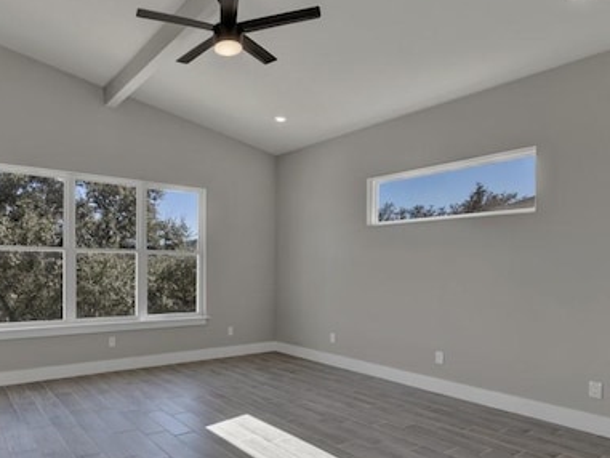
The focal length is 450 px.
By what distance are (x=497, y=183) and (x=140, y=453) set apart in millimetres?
3947

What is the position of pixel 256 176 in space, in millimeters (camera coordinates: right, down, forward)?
(-741, -739, 6651)

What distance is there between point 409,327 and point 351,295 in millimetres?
847

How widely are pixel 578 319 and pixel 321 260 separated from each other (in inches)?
114

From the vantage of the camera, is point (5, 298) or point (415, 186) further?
point (415, 186)

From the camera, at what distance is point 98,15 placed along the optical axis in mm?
3763

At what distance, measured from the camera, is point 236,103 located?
525cm

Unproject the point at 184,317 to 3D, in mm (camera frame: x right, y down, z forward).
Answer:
(-1580, 1166, 5656)

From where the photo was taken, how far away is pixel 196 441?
3.07 meters

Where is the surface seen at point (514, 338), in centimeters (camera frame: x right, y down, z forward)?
(182, 100, 436)

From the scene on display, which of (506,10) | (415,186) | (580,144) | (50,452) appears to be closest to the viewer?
(50,452)

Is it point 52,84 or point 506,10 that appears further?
point 52,84

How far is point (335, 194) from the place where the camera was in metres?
6.04

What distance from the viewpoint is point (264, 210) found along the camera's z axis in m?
6.72

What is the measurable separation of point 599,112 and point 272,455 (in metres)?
3.61

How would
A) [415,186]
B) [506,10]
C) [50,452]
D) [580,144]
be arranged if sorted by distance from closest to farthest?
[50,452]
[506,10]
[580,144]
[415,186]

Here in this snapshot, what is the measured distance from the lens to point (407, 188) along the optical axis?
5.43 metres

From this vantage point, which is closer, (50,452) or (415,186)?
(50,452)

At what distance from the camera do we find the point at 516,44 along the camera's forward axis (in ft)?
12.9

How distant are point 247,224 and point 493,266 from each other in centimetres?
323

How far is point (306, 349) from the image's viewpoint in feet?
20.3

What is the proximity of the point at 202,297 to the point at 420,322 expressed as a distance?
8.92ft

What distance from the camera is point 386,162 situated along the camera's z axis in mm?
5516
